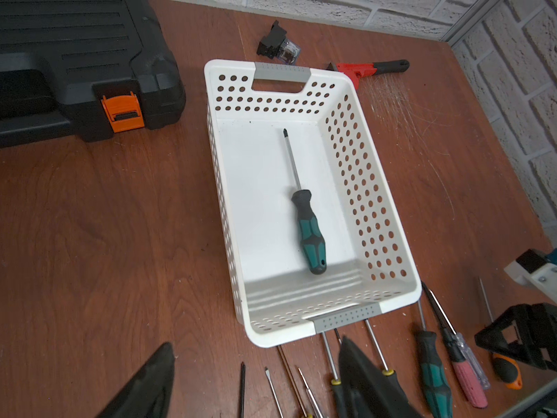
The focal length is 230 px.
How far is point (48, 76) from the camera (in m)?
0.228
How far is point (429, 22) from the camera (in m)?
0.624
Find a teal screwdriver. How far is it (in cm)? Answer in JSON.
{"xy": [313, 248], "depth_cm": 29.8}
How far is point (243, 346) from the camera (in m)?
0.275
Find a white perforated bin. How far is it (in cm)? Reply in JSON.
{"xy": [290, 303], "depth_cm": 30.0}
